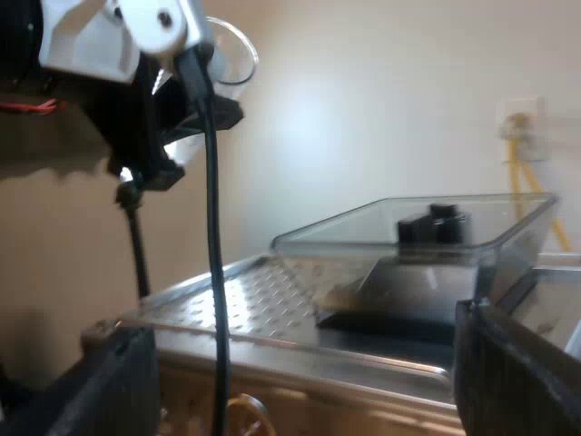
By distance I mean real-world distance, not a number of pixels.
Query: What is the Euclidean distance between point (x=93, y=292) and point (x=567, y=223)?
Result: 1.53 m
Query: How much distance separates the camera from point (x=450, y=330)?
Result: 0.29 m
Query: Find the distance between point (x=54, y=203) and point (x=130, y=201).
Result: 0.96 m
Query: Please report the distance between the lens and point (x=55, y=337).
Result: 2.18 m
